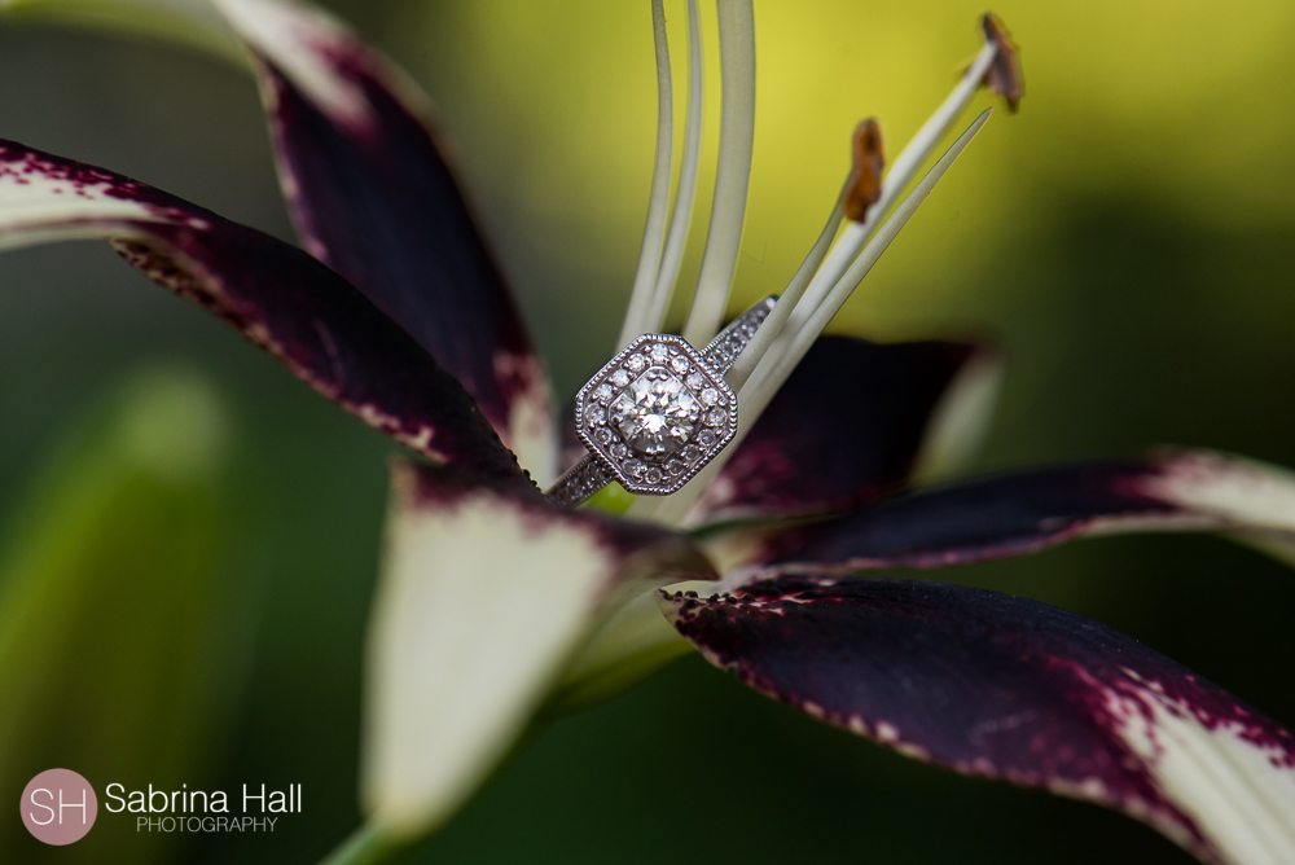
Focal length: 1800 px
<question>Depth to the white filament at (798, 342), please.
1: 6.6 centimetres 2: 12.4 centimetres</question>
<answer>2</answer>
<question>Report the depth value at the dark purple petal at (838, 427).
1: 7.2 centimetres 2: 15.3 centimetres</question>
<answer>2</answer>
<question>i need the depth for the diamond ring at (657, 412)
1: 11.9 centimetres 2: 19.6 centimetres</question>
<answer>1</answer>
<question>I need to know which of the spot at (1006, 698) and the spot at (171, 438) is farther from the camera.
1: the spot at (1006, 698) 2: the spot at (171, 438)</question>
<answer>2</answer>
<question>The brown anther at (865, 171) — depth?
1: 6.2 centimetres 2: 23.5 centimetres 3: 12.1 centimetres</question>
<answer>3</answer>
<question>Less than 9 centimetres from the camera: is that where the spot at (822, 364) is?
1: No 2: Yes</question>
<answer>1</answer>
<question>Say the depth of the spot at (536, 619).
1: 31.3 centimetres 2: 16.3 centimetres 3: 8.5 centimetres</question>
<answer>3</answer>
